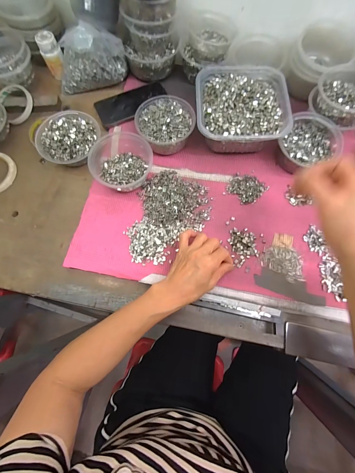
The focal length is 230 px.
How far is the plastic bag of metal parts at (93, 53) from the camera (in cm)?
50.2
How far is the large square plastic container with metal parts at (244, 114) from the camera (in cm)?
47.5
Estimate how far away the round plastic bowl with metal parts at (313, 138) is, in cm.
45.7
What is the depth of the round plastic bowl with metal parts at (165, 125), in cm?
47.2
